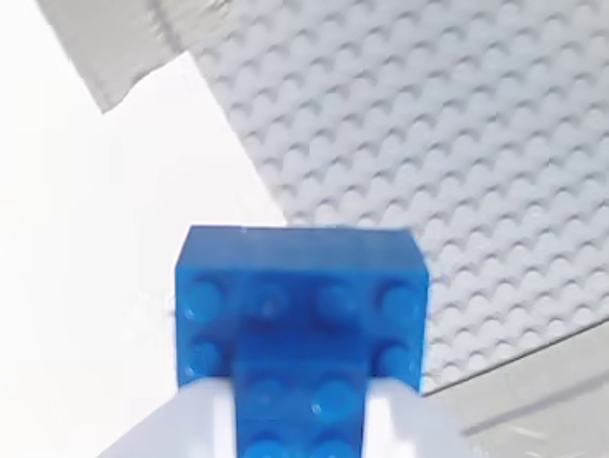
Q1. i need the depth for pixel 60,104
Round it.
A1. 25 cm

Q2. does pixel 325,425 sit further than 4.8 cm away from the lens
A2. yep

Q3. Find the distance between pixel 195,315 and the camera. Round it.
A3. 12 cm

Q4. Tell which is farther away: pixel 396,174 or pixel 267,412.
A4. pixel 396,174

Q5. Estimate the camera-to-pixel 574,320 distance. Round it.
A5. 23 cm

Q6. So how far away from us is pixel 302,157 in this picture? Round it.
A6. 24 cm

